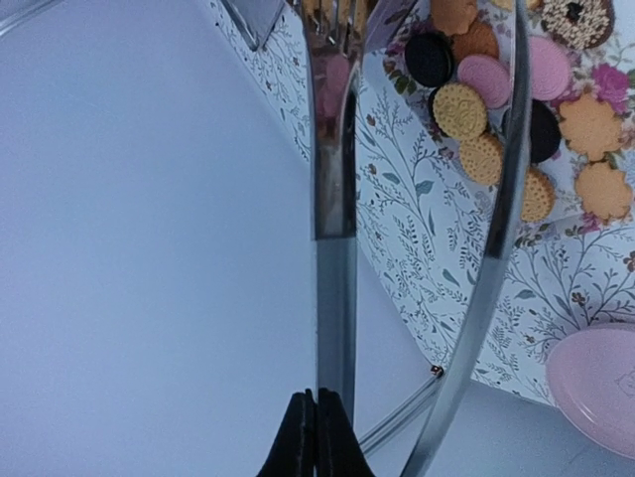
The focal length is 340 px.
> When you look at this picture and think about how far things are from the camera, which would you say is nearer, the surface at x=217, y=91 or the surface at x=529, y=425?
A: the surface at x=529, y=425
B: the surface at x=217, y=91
A
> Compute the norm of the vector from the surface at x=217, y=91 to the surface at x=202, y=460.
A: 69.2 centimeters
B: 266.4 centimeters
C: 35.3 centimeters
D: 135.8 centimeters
A
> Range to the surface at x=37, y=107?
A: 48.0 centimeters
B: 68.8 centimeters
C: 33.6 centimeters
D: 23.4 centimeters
A
